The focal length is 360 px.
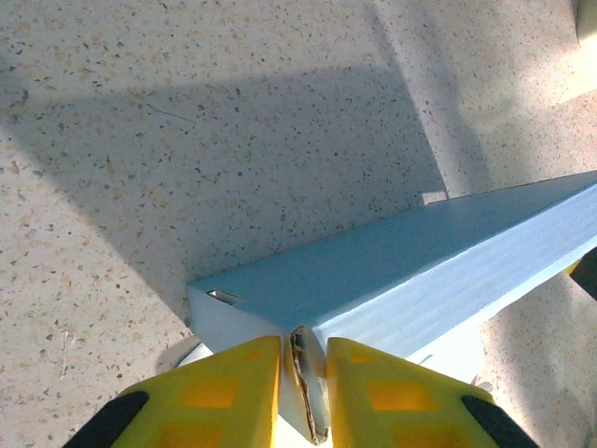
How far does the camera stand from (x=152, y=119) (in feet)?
0.660

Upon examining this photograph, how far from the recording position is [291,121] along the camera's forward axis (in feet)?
0.799

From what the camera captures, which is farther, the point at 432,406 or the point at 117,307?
the point at 117,307

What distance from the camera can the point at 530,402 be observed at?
0.347 m

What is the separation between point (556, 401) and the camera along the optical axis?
369 millimetres

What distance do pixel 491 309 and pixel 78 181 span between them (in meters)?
0.195

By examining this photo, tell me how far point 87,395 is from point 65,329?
0.035m

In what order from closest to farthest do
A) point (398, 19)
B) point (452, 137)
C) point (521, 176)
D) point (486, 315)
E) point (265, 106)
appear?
1. point (486, 315)
2. point (265, 106)
3. point (398, 19)
4. point (452, 137)
5. point (521, 176)

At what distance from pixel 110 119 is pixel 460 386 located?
0.200m

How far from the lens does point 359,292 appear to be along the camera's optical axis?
10.7cm

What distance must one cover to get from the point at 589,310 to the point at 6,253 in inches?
21.14

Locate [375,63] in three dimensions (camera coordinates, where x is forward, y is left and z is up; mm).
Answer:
(283, -60, 126)

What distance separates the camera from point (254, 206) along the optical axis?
8.93 inches

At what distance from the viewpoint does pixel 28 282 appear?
0.556ft

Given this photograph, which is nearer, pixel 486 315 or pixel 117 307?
pixel 486 315

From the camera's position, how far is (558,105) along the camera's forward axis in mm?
414

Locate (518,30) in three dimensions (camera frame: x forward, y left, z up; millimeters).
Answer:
(385, -235, 207)
